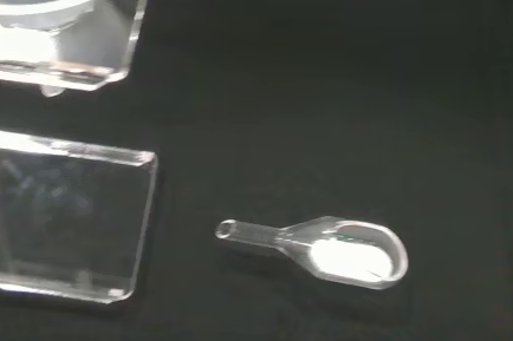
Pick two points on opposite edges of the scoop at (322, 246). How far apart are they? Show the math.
Physical size ≈ 10.9 cm
Endpoints: (217, 228), (408, 262)
Size in pixels = √((408 - 217)² + (262 - 228)²) = 194 px
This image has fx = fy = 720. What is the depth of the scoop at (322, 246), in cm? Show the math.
Depth = focal length · physical size / size in pixels = 720 · 10.9 / 194 = 40.5 cm
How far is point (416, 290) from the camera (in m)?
0.411
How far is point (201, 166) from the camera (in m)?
0.453
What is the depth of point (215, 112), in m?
0.481
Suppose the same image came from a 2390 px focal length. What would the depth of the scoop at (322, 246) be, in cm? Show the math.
Depth = focal length · physical size / size in pixels = 2390 · 10.9 / 194 = 134.3 cm
